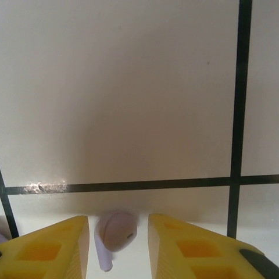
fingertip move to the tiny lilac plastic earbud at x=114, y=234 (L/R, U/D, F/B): 0.1 cm left, 0.4 cm down and 0.0 cm back
